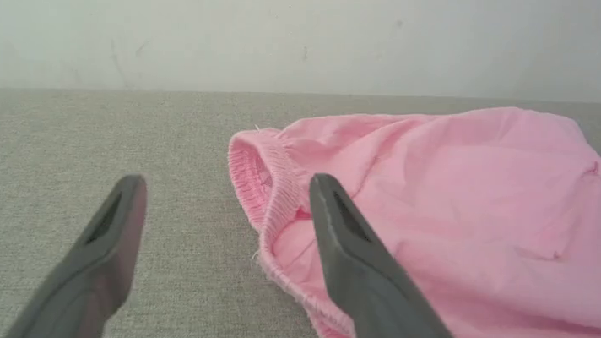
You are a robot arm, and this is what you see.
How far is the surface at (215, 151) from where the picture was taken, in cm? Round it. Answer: 32 cm
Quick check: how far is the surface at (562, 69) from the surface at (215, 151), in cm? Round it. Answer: 59 cm
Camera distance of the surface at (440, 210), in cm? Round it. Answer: 28 cm
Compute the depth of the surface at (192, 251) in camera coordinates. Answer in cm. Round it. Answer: 23 cm
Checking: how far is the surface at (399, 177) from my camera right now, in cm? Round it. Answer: 29 cm
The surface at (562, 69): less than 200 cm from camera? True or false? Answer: True
